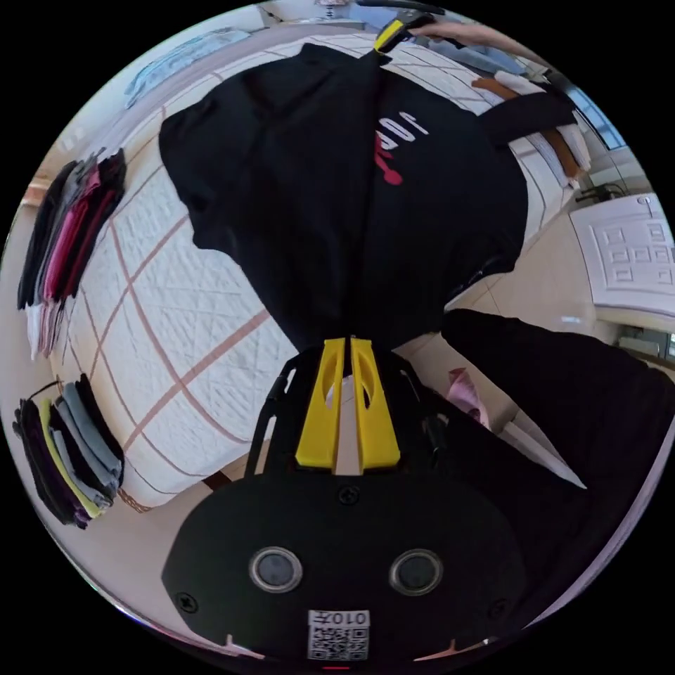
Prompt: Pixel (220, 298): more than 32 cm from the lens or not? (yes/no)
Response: no

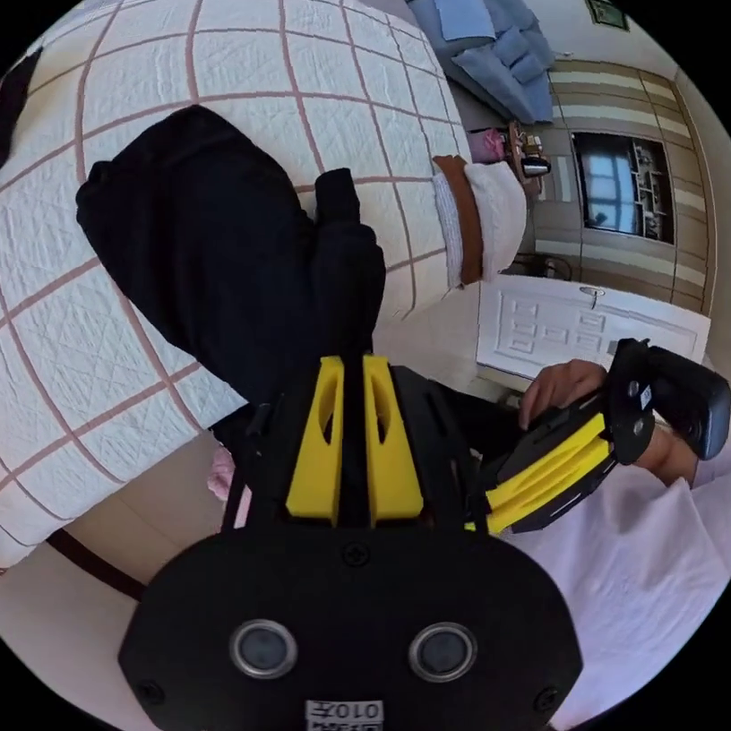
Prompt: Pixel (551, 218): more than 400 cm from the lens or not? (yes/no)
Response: no

